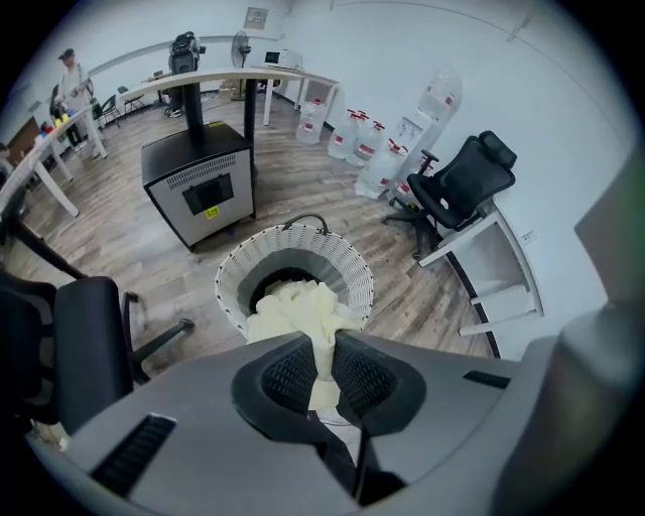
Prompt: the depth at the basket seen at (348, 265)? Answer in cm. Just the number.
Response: 61

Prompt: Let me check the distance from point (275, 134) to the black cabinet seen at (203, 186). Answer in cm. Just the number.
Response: 176

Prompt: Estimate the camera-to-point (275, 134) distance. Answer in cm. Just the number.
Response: 169

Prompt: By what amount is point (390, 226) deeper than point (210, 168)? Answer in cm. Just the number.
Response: 91

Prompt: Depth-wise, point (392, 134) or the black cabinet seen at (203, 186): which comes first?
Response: black cabinet seen at (203, 186)

